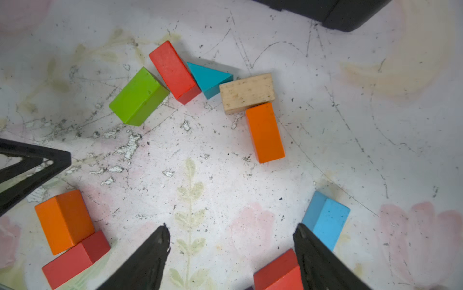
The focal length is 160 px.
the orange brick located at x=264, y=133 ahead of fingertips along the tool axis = 10 cm.
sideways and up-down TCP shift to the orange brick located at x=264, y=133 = Right: 4 cm and up: 2 cm.
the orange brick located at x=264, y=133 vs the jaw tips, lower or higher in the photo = Higher.
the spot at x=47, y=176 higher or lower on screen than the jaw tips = Higher.
